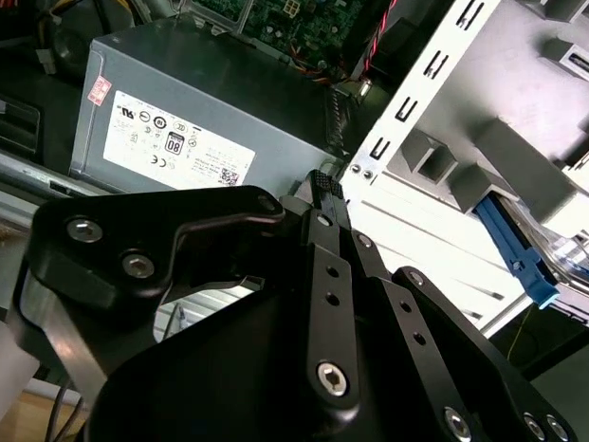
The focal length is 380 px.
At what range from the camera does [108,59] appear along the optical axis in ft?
0.599

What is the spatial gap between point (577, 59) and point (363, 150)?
0.229 m

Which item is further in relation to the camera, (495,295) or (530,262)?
(495,295)

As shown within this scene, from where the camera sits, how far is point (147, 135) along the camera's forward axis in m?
0.203

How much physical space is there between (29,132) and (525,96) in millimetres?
375

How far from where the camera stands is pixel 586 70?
0.949 feet

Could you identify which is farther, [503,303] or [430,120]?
[503,303]

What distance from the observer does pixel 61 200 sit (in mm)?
77

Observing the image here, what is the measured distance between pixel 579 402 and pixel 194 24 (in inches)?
80.10

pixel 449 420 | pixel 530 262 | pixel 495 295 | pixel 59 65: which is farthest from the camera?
pixel 495 295

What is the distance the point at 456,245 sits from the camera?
0.427 meters

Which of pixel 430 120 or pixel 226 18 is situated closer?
pixel 226 18

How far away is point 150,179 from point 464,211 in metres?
0.279

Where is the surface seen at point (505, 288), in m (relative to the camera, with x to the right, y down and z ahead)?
(0.261, 0.084, 0.459)

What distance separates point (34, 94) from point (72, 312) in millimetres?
303

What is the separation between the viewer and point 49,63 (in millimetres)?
317

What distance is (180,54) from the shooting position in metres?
0.215

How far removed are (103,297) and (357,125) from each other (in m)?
0.227

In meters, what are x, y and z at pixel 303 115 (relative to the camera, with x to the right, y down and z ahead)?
(0.005, -0.066, 0.233)

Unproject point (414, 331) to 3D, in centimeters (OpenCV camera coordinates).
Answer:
(2.8, 2.6, 8.6)

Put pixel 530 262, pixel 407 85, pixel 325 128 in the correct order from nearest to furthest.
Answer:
pixel 407 85, pixel 325 128, pixel 530 262

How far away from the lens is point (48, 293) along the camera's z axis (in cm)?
7.0

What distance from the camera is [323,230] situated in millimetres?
120
